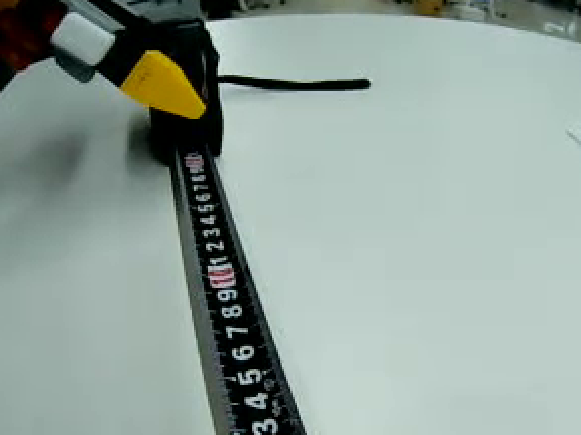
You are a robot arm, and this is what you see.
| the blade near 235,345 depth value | 0.15 meters. |
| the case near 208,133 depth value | 0.26 meters. |
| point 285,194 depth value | 0.24 meters. |
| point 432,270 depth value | 0.19 meters. |
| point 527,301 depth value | 0.18 meters. |
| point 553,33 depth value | 3.77 meters. |
